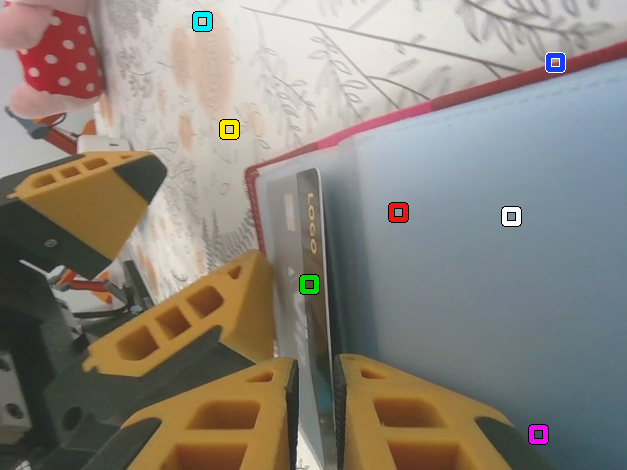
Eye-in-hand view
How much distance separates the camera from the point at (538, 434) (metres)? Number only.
0.068
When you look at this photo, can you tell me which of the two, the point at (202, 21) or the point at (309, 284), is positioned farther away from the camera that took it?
point at (202, 21)
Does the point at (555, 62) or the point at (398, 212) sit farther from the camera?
point at (398, 212)
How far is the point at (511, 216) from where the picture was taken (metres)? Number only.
0.064
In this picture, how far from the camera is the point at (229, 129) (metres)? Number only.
0.173
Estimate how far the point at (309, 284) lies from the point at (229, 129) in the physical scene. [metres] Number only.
0.095
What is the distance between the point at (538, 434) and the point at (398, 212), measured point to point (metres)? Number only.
0.049
